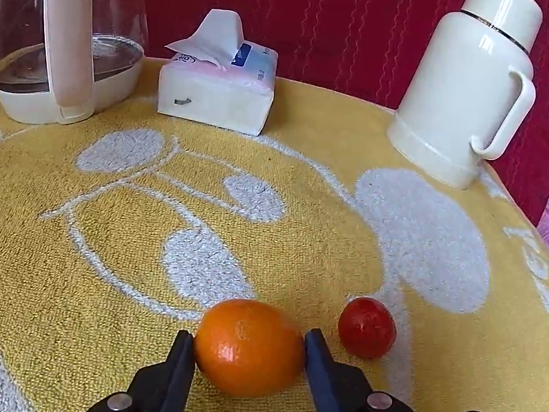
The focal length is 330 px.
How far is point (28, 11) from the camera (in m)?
0.153
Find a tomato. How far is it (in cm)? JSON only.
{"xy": [367, 327], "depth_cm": 14.2}
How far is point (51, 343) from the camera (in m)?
0.119
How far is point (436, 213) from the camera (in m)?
0.253
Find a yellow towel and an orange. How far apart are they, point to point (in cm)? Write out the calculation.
Yellow towel: pixel (5, 266), depth ≈ 13.3 cm
Orange: pixel (247, 346), depth ≈ 10.1 cm
Offset in the image plane ≈ 12.3 cm
Depth offset = 13.3 − 10.1 = 3.2 cm
Total distance = √(offset in the image plane² + depth offset²) = √(12.3² + 3.2²) = 12.7 cm
